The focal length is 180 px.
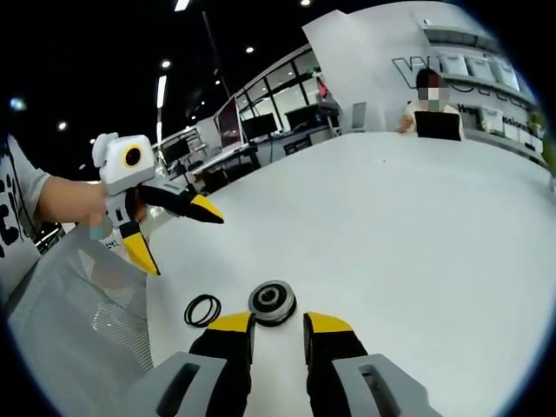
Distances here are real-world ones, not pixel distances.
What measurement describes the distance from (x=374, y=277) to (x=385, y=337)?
6.3 cm

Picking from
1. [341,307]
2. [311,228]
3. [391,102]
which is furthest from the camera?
[391,102]

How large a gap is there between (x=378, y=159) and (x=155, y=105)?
4.03 meters

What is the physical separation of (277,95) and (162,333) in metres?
4.36

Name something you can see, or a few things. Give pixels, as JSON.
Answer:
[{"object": "loose rubber ring", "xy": [201, 309]}]

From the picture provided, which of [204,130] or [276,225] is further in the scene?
[204,130]

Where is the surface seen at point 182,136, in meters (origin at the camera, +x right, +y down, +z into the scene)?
(-2.530, -2.201, 3.951)

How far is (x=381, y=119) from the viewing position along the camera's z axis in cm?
174.7

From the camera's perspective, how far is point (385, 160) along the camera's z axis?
1.383 ft

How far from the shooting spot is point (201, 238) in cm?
34.2

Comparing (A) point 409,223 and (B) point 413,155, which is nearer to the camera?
(A) point 409,223

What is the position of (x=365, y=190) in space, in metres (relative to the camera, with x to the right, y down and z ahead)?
(0.157, -0.056, 0.308)

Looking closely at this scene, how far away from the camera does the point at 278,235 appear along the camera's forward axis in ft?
0.88

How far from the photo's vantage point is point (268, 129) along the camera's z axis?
97.60 inches

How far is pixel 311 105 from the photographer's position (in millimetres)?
2620

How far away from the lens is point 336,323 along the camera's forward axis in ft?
0.27

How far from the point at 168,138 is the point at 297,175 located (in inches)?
191.70

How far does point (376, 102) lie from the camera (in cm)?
165.5
